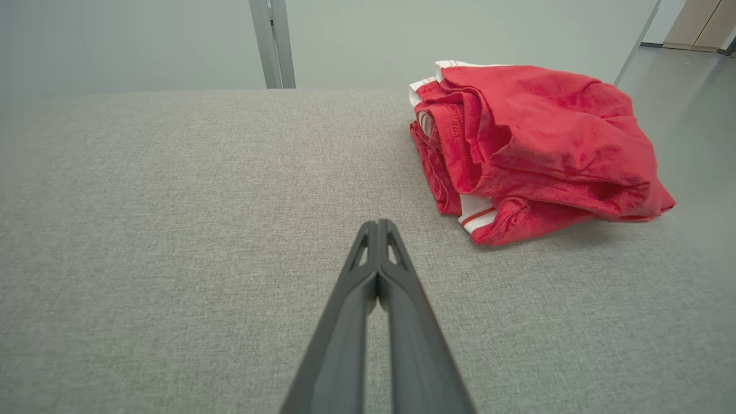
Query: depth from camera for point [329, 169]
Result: The distance between the lens and point [329, 169] is 24.8 centimeters.
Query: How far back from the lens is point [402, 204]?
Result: In camera coordinates, point [402, 204] has a depth of 22.3 centimeters.
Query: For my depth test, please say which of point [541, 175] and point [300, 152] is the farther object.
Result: Comparing how far point [541, 175] and point [300, 152] are from the camera, the farther is point [300, 152].
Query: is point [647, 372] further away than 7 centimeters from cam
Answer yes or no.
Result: yes
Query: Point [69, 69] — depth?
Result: The camera is separated from point [69, 69] by 59.2 centimeters.
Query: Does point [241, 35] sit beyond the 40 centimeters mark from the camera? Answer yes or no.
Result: yes
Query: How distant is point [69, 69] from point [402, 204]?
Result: The Euclidean distance from point [402, 204] to point [69, 69] measures 83.9 centimeters.
